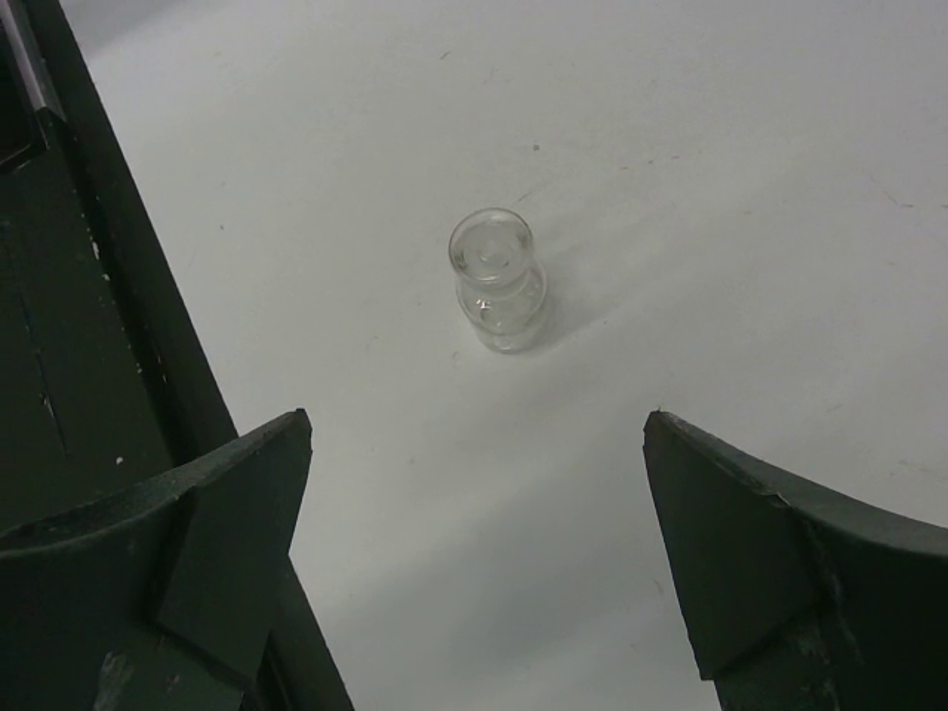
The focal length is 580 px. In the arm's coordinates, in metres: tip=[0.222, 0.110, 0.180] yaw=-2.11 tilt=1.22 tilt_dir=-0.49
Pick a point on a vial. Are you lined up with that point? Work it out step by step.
Vial: at (501, 282)
Spot straight below the gripper: (521, 493)
Gap right in the picture ≈ -0.001 m
Gap up in the picture ≈ 0.083 m
Picture right, in the arm's axes = (cos(yaw), sin(yaw)) = (cos(-2.11), sin(-2.11)) = (-0.513, -0.858)
Picture up, in the arm's axes = (-sin(yaw), cos(yaw)) = (0.858, -0.513)
Move = gap right * picture right + gap up * picture up = -0.001 * (-0.513, -0.858) + 0.083 * (0.858, -0.513) = (0.072, -0.042) m
Goal = tip + move = (0.222, 0.110) + (0.072, -0.042) = (0.294, 0.068) m
Length of the move = sqrt(0.072^2 + (-0.042)^2) = 0.083 m
Lined up (within 0.02 m)? 0.083 >= 0.02, so no
